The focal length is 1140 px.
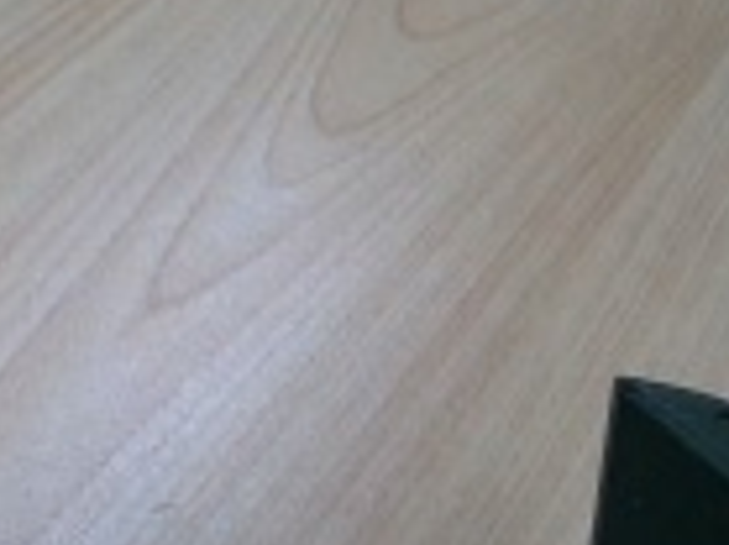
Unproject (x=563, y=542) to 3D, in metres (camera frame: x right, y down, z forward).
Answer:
(0.024, 0.034, 0.145)

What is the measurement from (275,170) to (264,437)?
5.1 cm

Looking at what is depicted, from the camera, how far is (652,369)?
0.543 feet

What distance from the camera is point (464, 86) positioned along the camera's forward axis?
0.664 ft

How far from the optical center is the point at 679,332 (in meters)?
0.171

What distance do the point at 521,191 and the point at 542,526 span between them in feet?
0.197

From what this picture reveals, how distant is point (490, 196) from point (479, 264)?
0.015m

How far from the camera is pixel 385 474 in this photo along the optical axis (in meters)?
0.148

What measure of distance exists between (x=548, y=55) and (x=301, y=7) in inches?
1.74

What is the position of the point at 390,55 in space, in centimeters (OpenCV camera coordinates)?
(0.3, -3.7, 20.6)

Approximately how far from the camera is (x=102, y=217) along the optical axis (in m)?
0.173

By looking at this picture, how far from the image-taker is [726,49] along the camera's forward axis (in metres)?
0.216

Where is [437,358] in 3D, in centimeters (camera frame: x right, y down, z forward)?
(1.0, 1.2, 16.2)

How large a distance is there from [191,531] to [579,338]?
0.207ft

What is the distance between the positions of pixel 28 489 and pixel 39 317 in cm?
2.9

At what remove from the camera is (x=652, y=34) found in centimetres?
21.7

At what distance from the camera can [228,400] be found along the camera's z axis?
0.153 metres

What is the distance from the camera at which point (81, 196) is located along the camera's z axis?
17.6cm
